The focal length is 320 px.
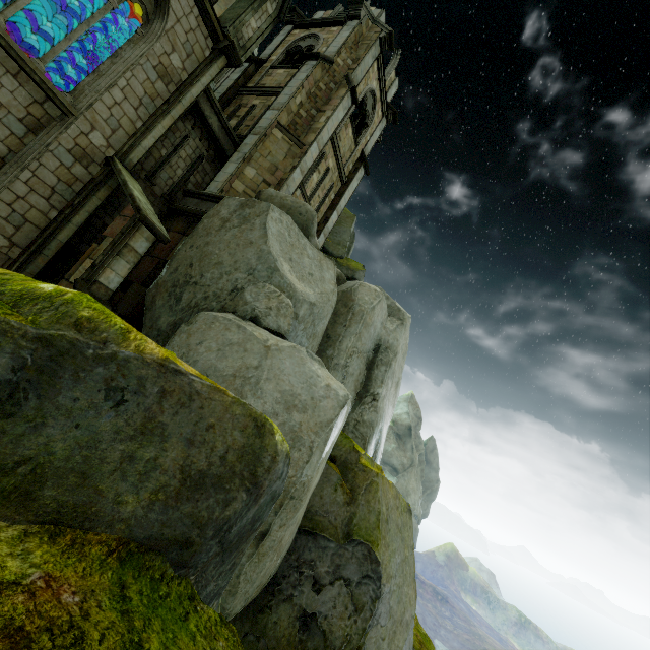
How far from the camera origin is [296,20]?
18375 mm

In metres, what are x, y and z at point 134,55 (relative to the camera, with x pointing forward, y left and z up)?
(9.93, 5.82, 8.24)

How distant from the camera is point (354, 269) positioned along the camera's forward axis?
21.0 m

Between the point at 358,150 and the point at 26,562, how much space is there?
848 inches

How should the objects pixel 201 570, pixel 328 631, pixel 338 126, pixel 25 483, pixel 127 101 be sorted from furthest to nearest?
pixel 338 126 > pixel 127 101 > pixel 328 631 > pixel 201 570 > pixel 25 483

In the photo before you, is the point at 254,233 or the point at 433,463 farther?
the point at 433,463

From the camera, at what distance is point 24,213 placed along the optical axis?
872cm

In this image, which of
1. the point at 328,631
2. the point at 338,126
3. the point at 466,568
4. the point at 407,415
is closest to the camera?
the point at 328,631

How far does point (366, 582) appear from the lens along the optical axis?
8.57 meters

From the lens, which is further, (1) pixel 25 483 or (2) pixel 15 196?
(2) pixel 15 196

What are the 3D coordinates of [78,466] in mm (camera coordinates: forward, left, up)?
(1934, 1465, -843)

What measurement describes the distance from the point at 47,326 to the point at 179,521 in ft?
4.89

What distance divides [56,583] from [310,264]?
1046cm

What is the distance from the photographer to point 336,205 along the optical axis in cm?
1819

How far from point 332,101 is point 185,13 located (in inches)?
279

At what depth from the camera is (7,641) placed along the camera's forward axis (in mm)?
1206

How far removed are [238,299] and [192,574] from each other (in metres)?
6.92

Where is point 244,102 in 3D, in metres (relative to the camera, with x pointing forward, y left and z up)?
(16.33, 4.06, 11.20)

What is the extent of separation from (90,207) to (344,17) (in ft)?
55.1

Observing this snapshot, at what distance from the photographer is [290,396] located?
6777 mm

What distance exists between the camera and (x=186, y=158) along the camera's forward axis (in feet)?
41.2

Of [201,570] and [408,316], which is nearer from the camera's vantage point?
[201,570]

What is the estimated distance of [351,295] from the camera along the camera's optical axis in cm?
1344
